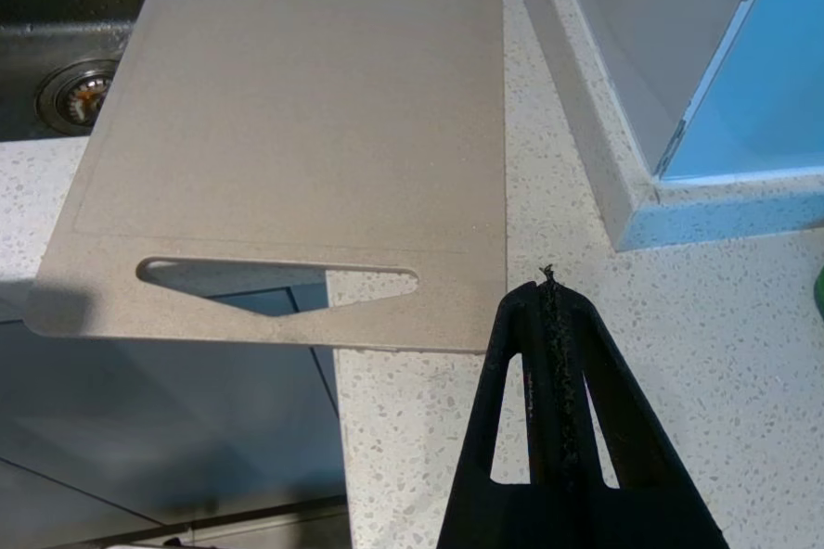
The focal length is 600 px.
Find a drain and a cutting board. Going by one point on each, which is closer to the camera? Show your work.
Drain: at (71, 95), depth: about 67.3 cm
Cutting board: at (294, 146), depth: about 37.6 cm
Compare the depths: 37.6 < 67.3
Closer to the camera: cutting board
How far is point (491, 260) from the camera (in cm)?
35.4
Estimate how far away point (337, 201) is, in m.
0.361
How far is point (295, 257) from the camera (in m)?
0.342
